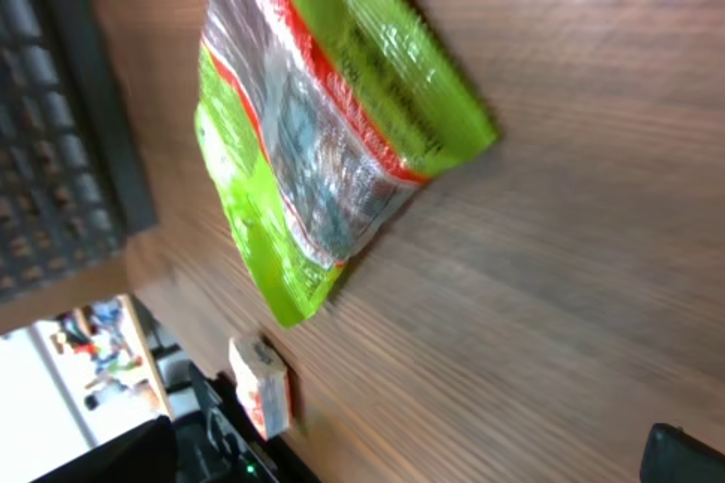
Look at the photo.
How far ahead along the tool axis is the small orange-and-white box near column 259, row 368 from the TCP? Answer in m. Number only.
0.221
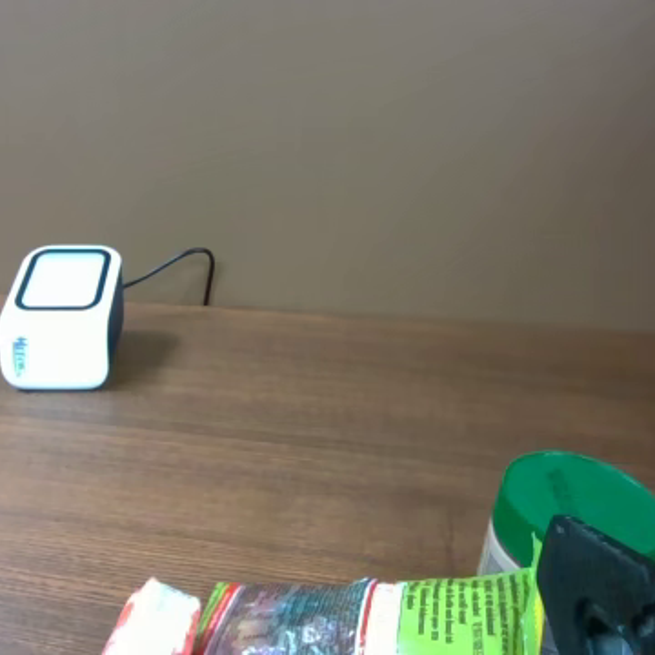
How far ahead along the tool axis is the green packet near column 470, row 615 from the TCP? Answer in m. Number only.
0.083
